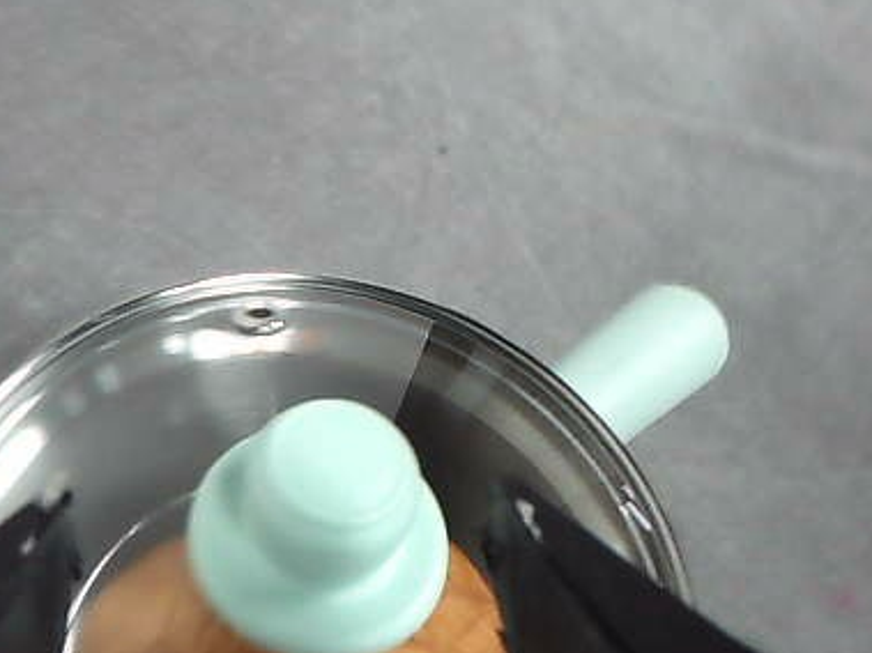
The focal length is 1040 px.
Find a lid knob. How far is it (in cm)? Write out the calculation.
Location: (318, 527)
Endpoints: (205, 596), (426, 486)
Apparent span = sqrt((426 - 205)^2 + (596 - 486)^2) = 247 px
True span: about 4.5 cm
Distance = focal length * true span / apparent span = 1040 * 4.5 / 247 = 18.9 cm
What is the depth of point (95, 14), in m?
0.57
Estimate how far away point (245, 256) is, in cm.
46.5
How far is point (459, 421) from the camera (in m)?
0.26
